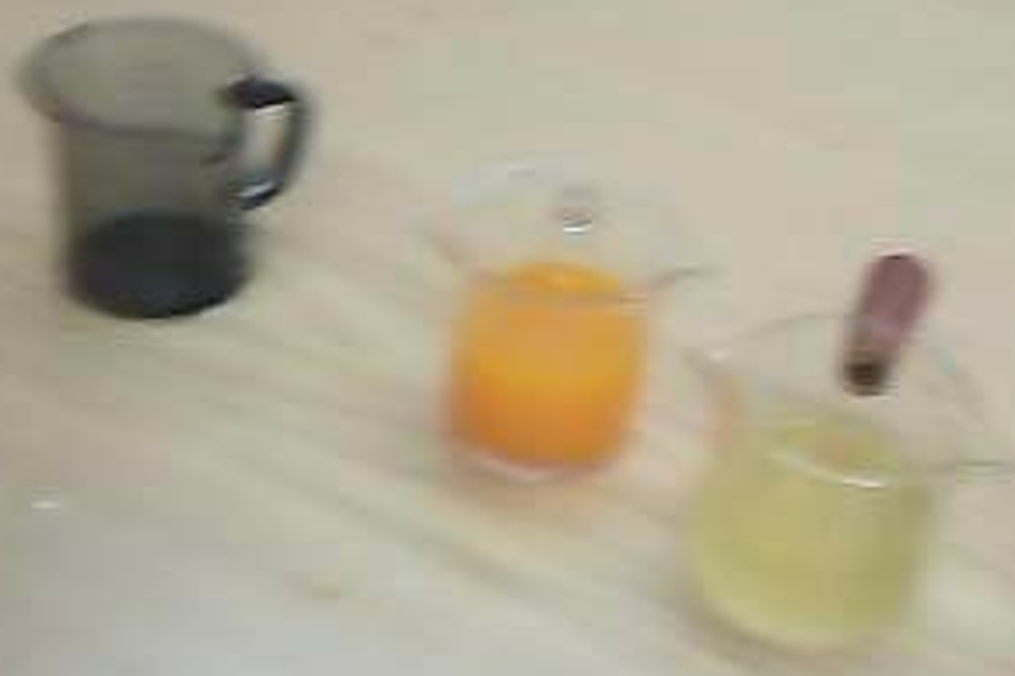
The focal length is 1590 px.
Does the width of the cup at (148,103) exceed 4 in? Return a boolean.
false
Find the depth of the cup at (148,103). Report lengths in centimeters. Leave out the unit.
42.7
